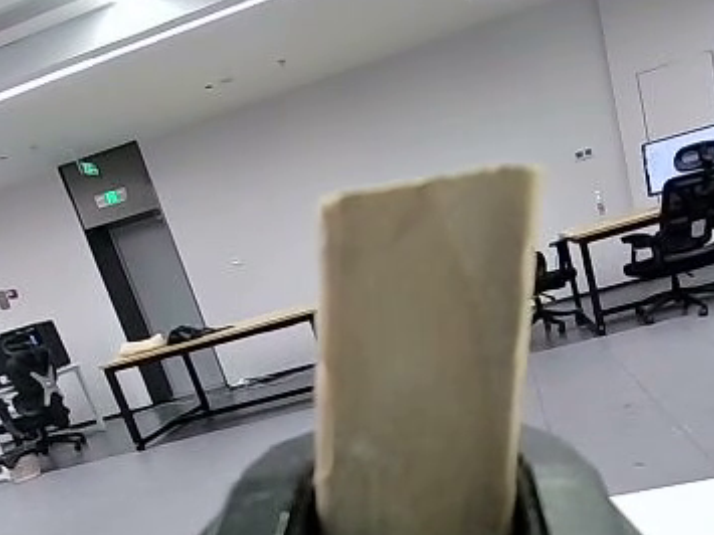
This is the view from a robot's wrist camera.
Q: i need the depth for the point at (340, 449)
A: Approx. 6.8 cm.
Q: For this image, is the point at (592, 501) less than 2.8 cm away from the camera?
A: Nope.
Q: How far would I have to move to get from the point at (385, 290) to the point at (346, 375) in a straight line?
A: Approx. 1.0 cm.
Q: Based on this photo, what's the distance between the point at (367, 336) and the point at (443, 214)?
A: Approx. 1.6 cm.
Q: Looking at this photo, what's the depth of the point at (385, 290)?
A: Approx. 6.8 cm.
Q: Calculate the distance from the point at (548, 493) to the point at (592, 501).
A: Approx. 0.5 cm.
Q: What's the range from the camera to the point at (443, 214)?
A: Approx. 6.8 cm.
